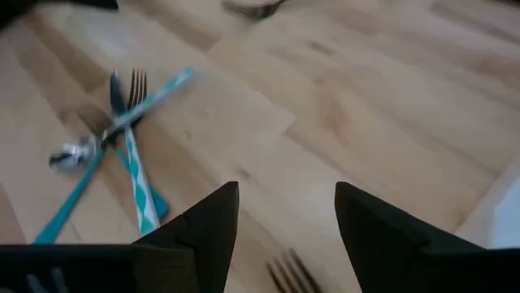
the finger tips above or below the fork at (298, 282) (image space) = Above.
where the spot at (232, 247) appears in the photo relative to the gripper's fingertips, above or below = Below.
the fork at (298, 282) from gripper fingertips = 11.5 cm.
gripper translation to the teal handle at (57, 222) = 21.5 cm to the left, then 10.4 cm down, then 11.8 cm forward.
